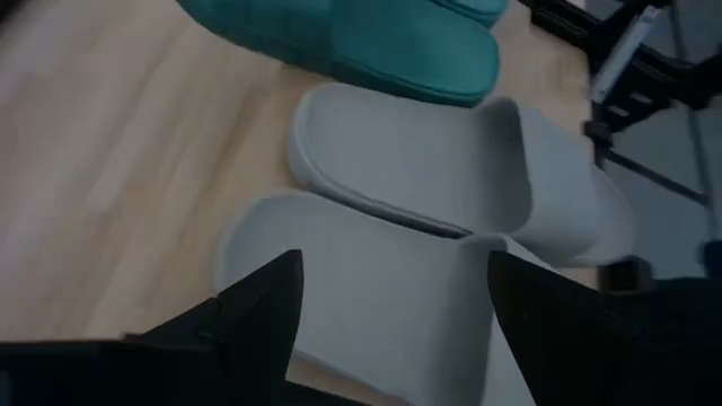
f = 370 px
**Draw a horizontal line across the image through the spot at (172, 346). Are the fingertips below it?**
No

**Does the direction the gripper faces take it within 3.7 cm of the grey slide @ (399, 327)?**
No

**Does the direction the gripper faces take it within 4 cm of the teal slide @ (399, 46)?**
No

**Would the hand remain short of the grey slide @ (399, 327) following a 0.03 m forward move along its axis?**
Yes

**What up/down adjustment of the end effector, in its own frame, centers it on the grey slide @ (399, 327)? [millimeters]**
72 mm down

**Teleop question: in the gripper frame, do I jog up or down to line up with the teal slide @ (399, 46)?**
Up

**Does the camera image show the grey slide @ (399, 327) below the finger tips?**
Yes

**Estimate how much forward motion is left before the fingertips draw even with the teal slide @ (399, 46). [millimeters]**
195 mm

